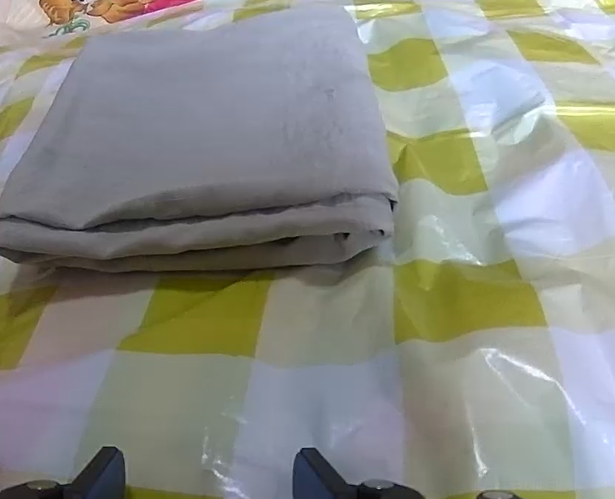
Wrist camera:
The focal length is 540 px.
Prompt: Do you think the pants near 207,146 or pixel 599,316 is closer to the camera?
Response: pixel 599,316

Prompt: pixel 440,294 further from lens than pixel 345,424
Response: Yes

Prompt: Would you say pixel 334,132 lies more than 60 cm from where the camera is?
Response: No

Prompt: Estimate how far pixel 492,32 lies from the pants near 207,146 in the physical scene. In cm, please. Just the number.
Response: 24.2

